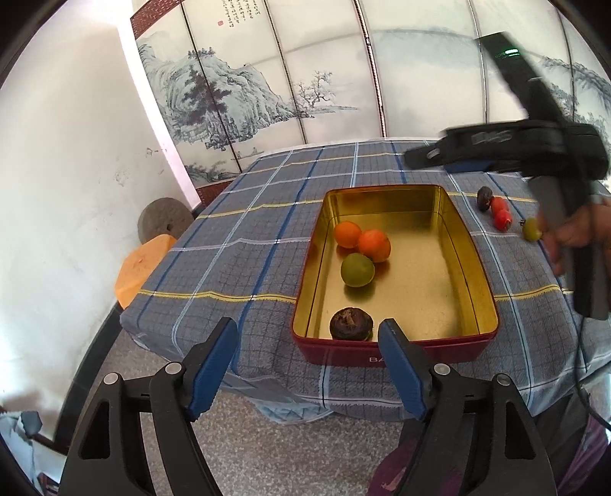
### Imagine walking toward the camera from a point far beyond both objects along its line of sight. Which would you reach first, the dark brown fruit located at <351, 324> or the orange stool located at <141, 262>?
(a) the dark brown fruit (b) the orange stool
b

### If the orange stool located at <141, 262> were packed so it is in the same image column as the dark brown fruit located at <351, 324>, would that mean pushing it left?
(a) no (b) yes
a

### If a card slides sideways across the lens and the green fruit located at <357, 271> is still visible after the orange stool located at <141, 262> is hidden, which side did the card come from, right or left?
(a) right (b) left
b

